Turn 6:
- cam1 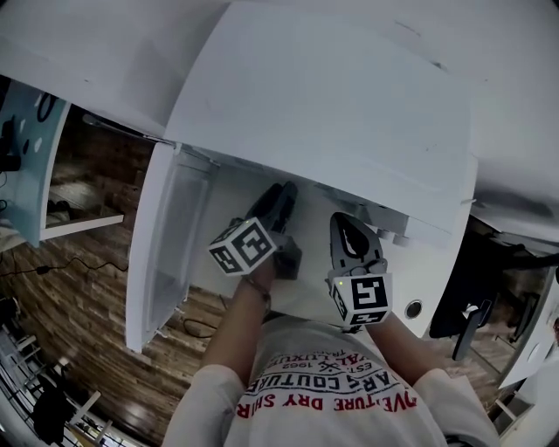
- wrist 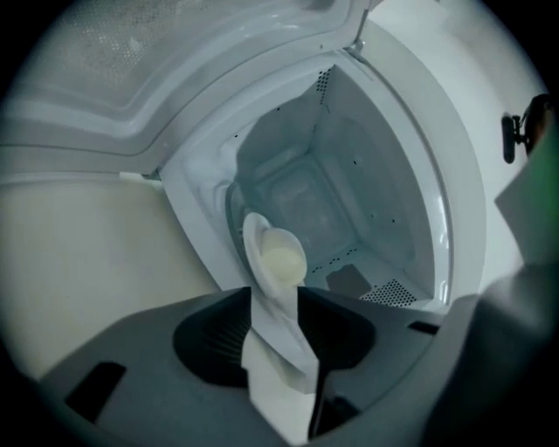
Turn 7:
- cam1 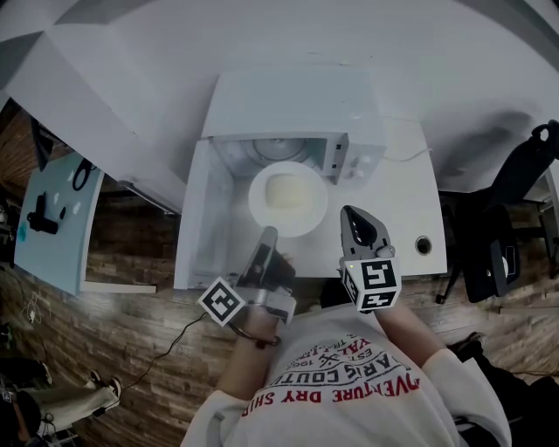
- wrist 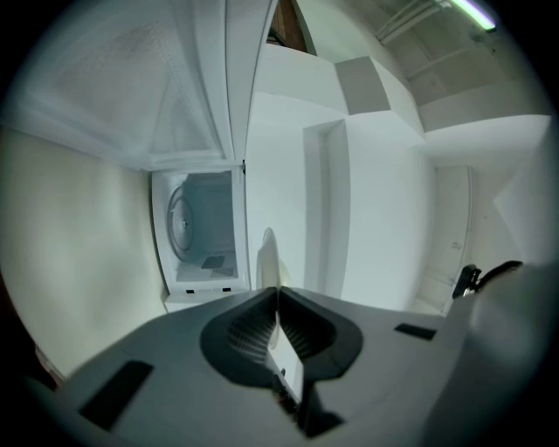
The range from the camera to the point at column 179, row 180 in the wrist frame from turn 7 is 32.0 cm.
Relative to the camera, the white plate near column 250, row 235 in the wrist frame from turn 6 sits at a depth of 13.9 cm.
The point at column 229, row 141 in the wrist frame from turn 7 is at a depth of 16.4 cm.
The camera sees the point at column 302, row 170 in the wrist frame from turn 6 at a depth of 31.9 cm.
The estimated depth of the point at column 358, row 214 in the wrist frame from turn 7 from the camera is 57.3 cm.
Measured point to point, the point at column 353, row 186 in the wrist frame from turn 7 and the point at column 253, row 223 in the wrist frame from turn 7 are 48.4 cm apart.
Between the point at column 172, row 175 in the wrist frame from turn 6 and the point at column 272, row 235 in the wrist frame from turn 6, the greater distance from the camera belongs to the point at column 272, row 235 in the wrist frame from turn 6.
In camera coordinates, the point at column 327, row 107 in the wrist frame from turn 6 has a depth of 12.7 cm.
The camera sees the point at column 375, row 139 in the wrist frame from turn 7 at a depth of 56.1 cm.
